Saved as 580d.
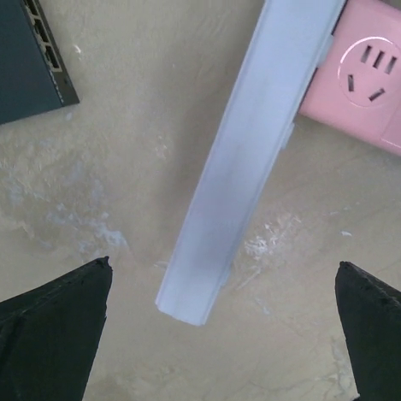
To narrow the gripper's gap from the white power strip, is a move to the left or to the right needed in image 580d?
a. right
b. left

a.

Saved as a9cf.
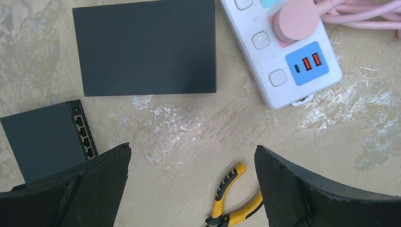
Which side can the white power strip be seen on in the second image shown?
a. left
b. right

b.

